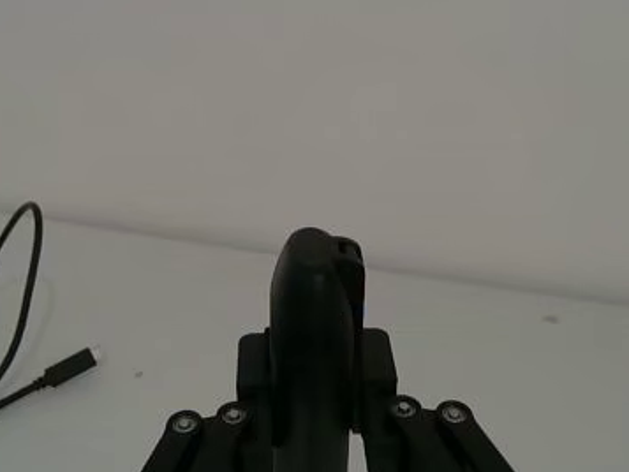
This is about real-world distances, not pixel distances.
How far is pixel x=390, y=95 to pixel x=155, y=127?
Answer:
0.202 m
Tell me how far into the scene pixel x=307, y=386 sits, measured from the camera.
Answer:
0.156 m
Would you say pixel x=155, y=127 sits under 0.3 m away from the camera? Return a boolean.
Answer:
False
Roughly how far is pixel x=434, y=83 from pixel x=421, y=249 in the actual scene?
Answer:
0.146 m
Compute the depth of pixel x=390, y=95 in camera coordinates.
Answer:
0.539 m
Estimate the camera's range to pixel x=434, y=83.
Answer:
0.529 m
